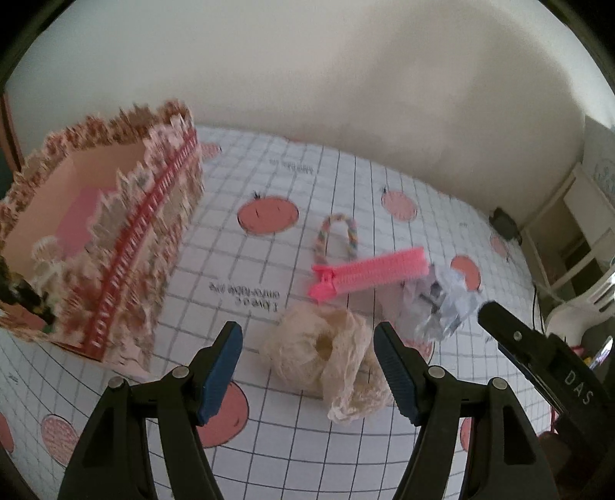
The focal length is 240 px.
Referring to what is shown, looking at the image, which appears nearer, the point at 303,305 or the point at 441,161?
the point at 303,305

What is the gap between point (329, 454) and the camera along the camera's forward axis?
5.77 inches

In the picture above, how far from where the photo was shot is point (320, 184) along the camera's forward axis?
319 millimetres

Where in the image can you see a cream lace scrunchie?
(323, 350)

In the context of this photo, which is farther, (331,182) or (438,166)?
(438,166)

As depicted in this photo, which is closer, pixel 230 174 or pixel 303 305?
pixel 303 305

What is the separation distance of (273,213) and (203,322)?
0.484 ft

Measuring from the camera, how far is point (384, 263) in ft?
0.606

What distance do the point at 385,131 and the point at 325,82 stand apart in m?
0.148

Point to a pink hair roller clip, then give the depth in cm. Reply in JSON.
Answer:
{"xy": [369, 271], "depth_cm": 18.9}

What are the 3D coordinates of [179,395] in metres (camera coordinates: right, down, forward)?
(-0.041, 0.043, 0.060)

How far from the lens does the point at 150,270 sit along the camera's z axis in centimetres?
15.3

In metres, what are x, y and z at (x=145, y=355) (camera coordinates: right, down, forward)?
(-0.130, 0.074, 0.148)

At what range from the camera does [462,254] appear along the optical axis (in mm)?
312

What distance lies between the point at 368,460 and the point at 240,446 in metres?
0.109

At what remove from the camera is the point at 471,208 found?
0.401m

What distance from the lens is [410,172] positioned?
0.443 meters

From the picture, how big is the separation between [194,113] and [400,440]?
629 millimetres

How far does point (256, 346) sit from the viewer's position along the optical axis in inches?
7.39

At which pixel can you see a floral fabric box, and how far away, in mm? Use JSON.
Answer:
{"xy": [115, 239], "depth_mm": 107}

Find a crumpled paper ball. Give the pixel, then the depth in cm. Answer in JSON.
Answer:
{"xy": [438, 304], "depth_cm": 17.7}
